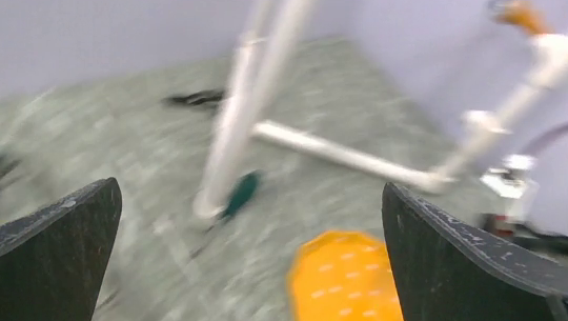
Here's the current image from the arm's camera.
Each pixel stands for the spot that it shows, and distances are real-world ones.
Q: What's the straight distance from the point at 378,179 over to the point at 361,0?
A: Close to 445mm.
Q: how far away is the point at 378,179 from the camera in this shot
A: 775mm from the camera.
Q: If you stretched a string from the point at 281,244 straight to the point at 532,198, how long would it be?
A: About 511mm, straight-line.
